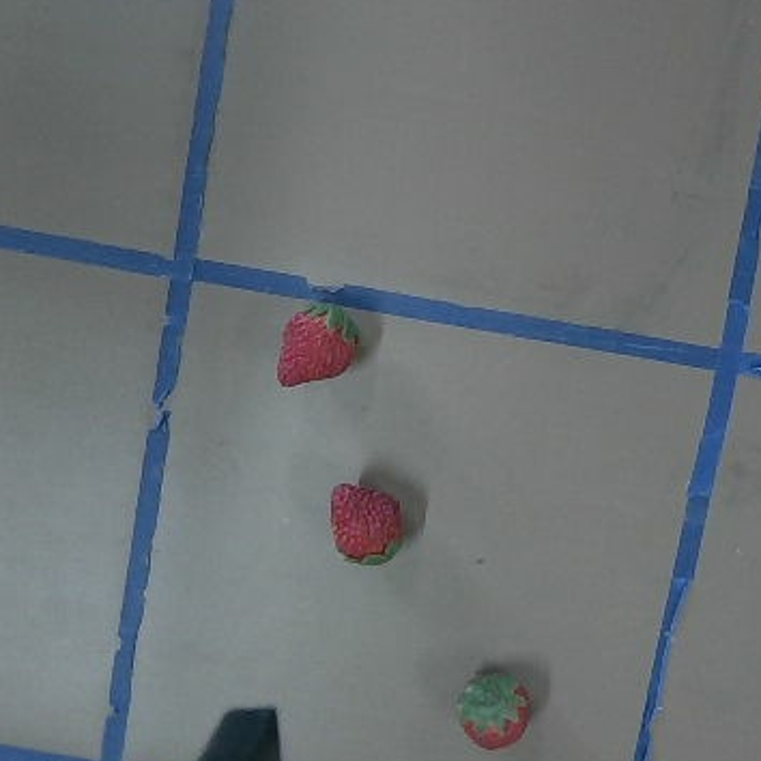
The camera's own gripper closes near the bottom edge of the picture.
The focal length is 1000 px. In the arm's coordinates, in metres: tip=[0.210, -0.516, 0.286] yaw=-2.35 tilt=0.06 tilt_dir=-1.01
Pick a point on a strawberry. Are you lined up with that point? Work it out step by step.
Strawberry: pixel (319, 332)
Spot straight below the gripper: (527, 467)
Offset right in the image: about -0.086 m
Offset up in the image: about 0.063 m
Image right, in the arm's axes = (cos(yaw), sin(yaw)) = (cos(-2.35), sin(-2.35)) = (-0.703, -0.711)
Image up, in the arm's axes = (-sin(yaw), cos(yaw)) = (0.711, -0.703)
Move = offset right * image right + offset up * image up = -0.086 * (-0.703, -0.711) + 0.063 * (0.711, -0.703) = (0.105, 0.017) m
Target = tip + move = (0.210, -0.516) + (0.105, 0.017) = (0.315, -0.499) m
Distance to move = sqrt(0.105^2 + 0.017^2) = 0.106 m
Lined up (within 0.02 m)? 0.106 >= 0.02, so no
